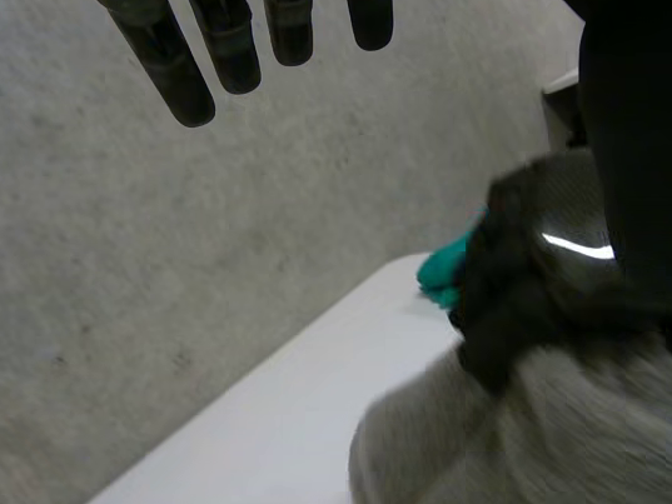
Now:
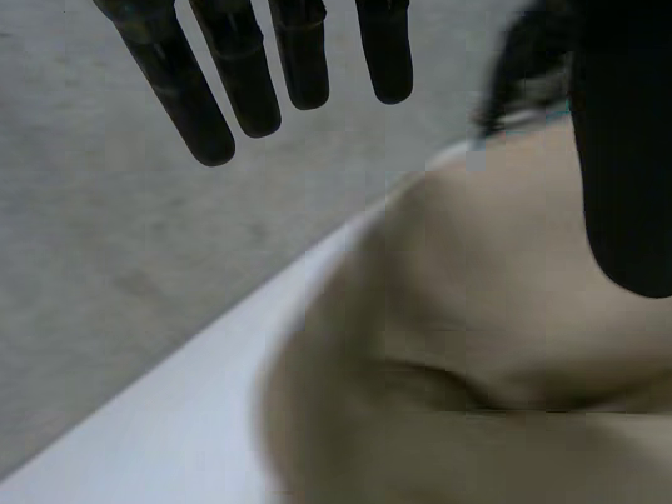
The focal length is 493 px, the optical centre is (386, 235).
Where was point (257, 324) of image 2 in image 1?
[179, 487]
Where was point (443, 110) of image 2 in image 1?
[384, 223]
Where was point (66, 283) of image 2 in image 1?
out of view
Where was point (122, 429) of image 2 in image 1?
out of view
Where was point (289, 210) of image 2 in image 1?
[220, 334]
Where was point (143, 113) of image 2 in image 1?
[55, 224]
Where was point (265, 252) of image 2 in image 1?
[190, 384]
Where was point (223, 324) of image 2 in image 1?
[131, 482]
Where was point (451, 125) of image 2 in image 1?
[392, 238]
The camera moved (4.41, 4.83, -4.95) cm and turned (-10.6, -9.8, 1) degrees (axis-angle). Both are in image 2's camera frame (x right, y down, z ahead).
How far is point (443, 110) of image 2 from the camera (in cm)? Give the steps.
Match in image 1: (384, 223)
Lens distortion: small
Corrected for the turn = (384, 223) rotated by (10.6, 9.8, -1) degrees = (469, 128)
Parallax in x = 469 - 443 = 26 px
Pixels from centre = 469 - 386 = 83 px
Depth = (focal length · move right - pixels from centre · move ahead) / parallax = (493 · 4.41 - 83 · (-4.95)) / 26 = (2174.13 - (-410.85)) / 26 = 2584.98 / 26 = 99.4 cm
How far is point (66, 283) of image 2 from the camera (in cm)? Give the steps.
Match in image 1: out of view, so can't triangulate
Estimated depth ≈ 58.9 cm
